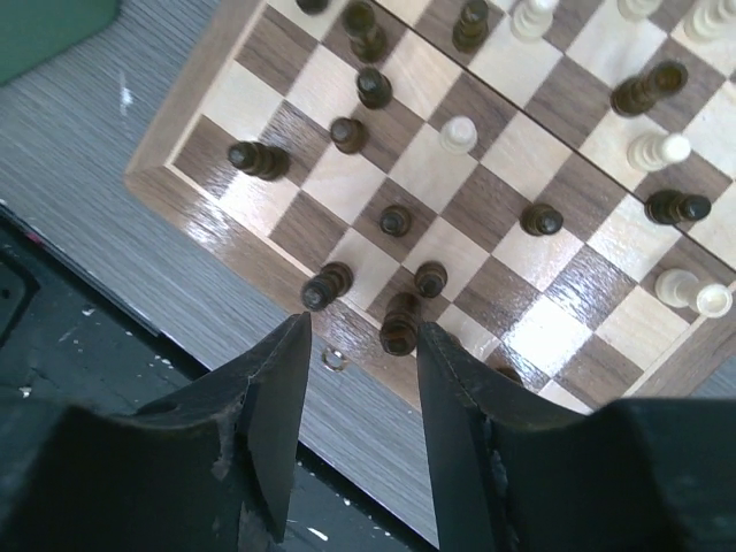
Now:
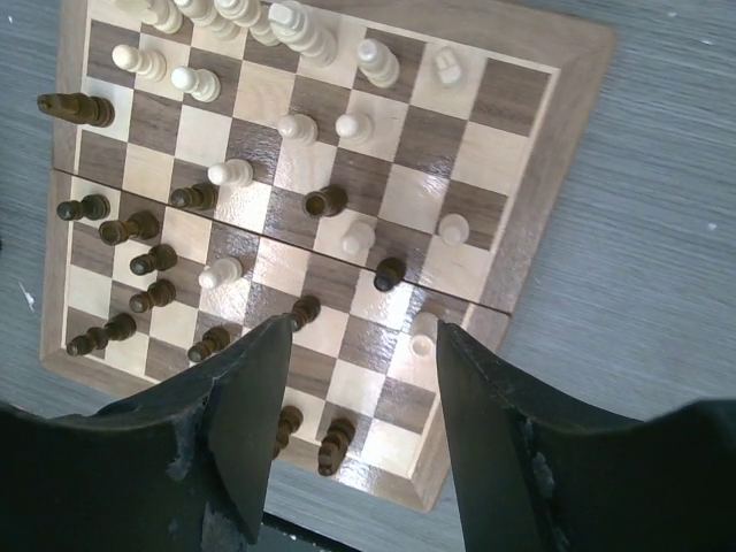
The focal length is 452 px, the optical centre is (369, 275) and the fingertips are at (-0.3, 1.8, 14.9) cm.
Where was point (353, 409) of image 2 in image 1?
[530, 362]
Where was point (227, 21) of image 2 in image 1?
out of view
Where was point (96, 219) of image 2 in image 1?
[309, 9]
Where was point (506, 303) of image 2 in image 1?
out of view
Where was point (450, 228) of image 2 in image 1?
out of view
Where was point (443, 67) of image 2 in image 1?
out of view
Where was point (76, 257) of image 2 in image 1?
[247, 53]
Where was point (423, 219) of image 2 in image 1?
[731, 159]
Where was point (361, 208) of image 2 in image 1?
[663, 121]
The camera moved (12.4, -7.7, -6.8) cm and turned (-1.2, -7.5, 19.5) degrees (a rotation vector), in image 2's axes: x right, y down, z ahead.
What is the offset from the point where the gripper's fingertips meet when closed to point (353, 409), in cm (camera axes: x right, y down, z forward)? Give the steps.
Match in image 1: (530, 362)
Lens distortion: small
Corrected for the turn = (530, 362) rotated by (1.2, 7.5, -19.5) degrees = (619, 285)
Parallax in x = 619 - 353 = 266 px
Pixels from centre = 619 - 369 = 250 px
Depth = (focal length × move right - pixels from centre × move ahead) / parallax = (452 × 12.4 - 250 × (-6.8)) / 266 = (5604.8 - (-1700)) / 266 = 7304.8 / 266 = 27.5 cm
Right of the camera = (x - centre x) × depth / focal length = (353 - 369) × 27.5 / 452 = -1.0 cm
Down from the camera = (y - centre y) × depth / focal length = (409 - 275) × 27.5 / 452 = 8.2 cm
From the fingertips = (right, down, depth) - fingertips = (-1.0, 8.2, 27.5) - (-0.3, 1.8, 14.9) = (-0.7, 6.4, 12.6) cm
Is that point where the fingertips would close? no
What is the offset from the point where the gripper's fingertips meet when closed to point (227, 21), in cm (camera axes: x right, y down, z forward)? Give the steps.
Match in image 1: out of view, so can't triangulate
Depth ≈ 22.3 cm
Right of the camera ≈ -7.1 cm
Down from the camera ≈ -12.7 cm
From the fingertips = (right, down, depth) - fingertips = (-7.1, -12.7, 22.3) - (-0.3, 1.8, 14.9) = (-6.8, -14.5, 7.4) cm
Is that point where the fingertips would close? no
